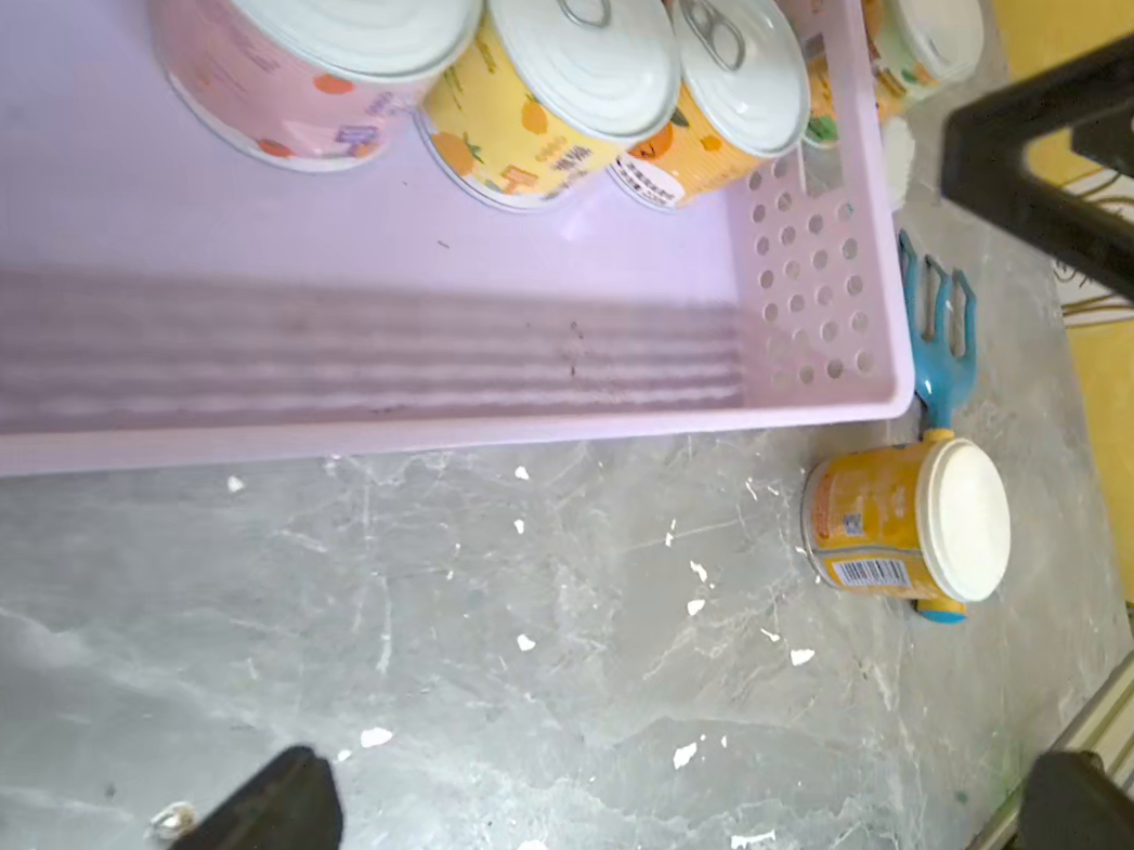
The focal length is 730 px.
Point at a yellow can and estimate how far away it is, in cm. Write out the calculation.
Pixel: (904, 514)
Edge pixels: (812, 561), (1008, 507)
Apparent size = √((1008 − 812)² + (561 − 507)²) = 203 px
True size ≈ 9.2 cm
Depth = focal length × true size / apparent size = 730 × 9.2 / 203 = 33.1 cm
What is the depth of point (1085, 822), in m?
0.079
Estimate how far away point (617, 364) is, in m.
0.302
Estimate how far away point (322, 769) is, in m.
0.099
